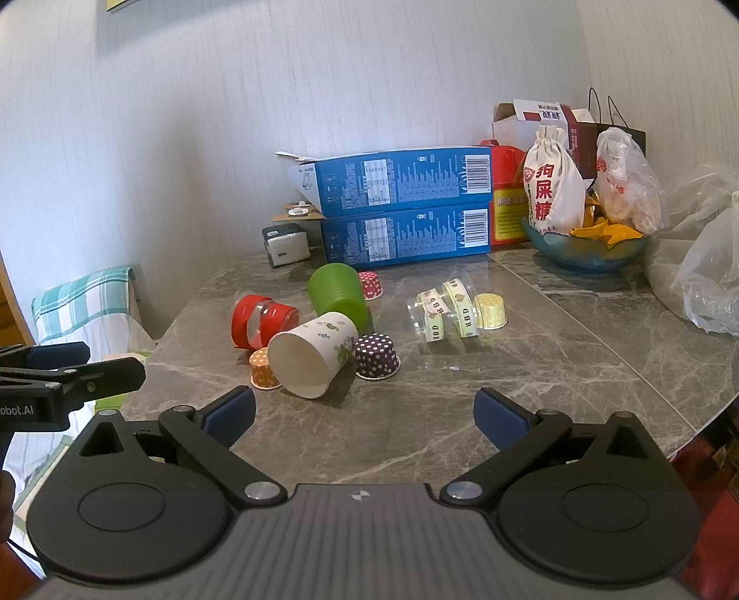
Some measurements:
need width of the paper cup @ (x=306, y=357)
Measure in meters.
~0.059 m
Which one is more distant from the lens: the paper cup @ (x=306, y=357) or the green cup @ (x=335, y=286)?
The green cup
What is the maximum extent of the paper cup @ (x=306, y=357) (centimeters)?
~9.1 cm
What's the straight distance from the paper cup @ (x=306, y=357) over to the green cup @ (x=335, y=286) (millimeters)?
~128 mm
